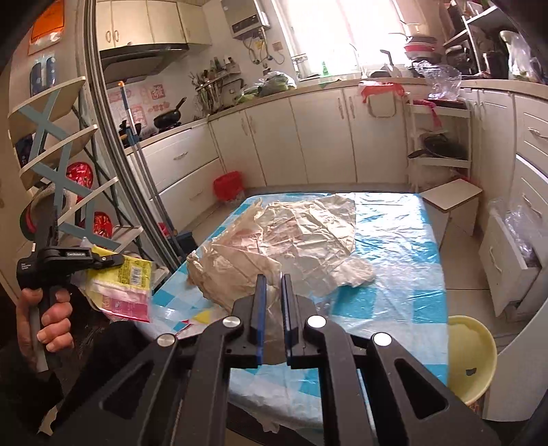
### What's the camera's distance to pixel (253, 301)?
roughly 9.5 centimetres

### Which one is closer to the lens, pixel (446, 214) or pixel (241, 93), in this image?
pixel (446, 214)

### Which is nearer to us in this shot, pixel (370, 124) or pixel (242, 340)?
pixel (242, 340)

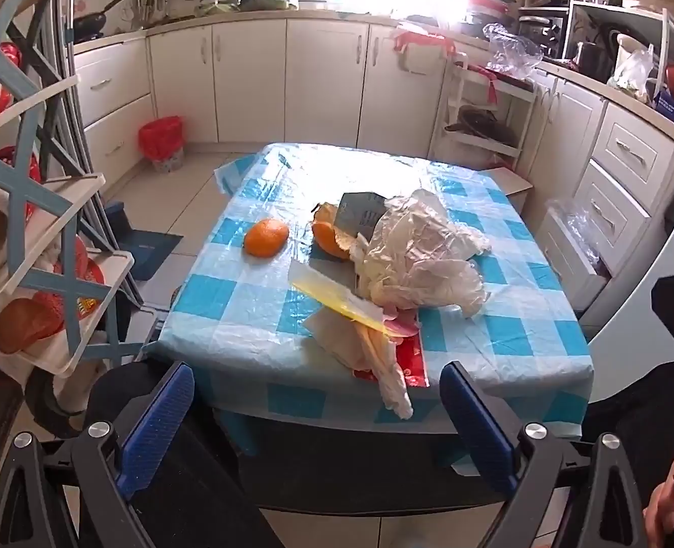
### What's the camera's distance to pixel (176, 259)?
roughly 95.3 centimetres

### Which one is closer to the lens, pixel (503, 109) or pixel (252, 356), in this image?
pixel (252, 356)

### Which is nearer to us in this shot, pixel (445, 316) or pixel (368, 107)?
pixel (445, 316)

